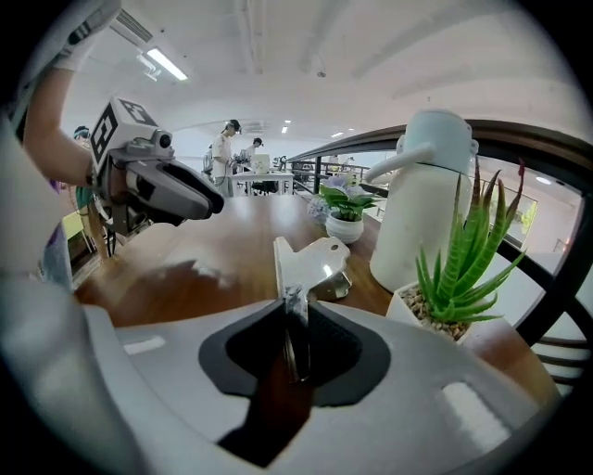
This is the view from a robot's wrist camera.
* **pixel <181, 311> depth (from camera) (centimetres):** 10.1
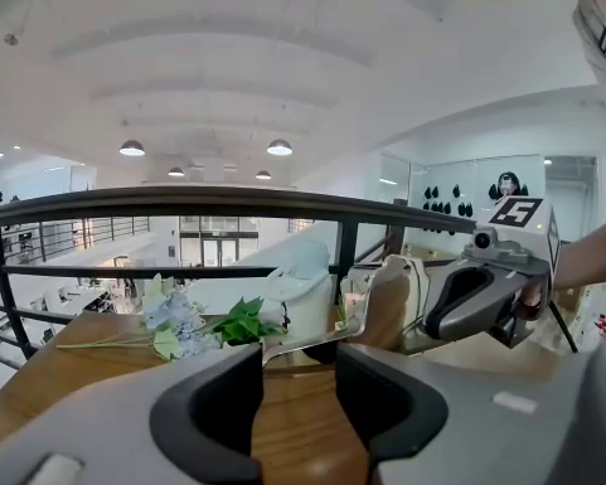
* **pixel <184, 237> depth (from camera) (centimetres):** 488.2
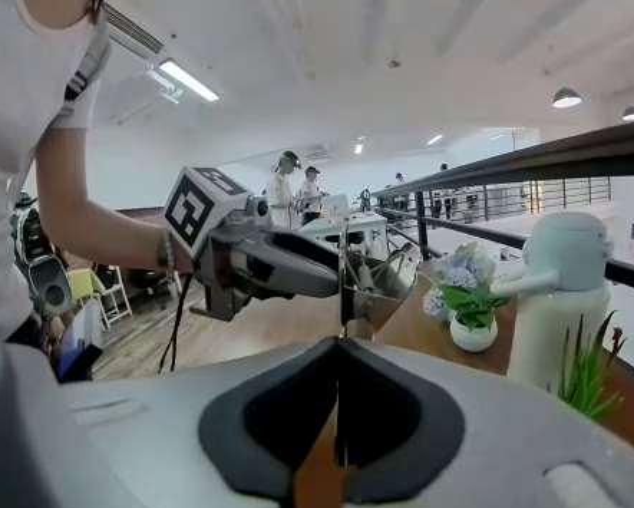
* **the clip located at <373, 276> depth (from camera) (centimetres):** 12.5
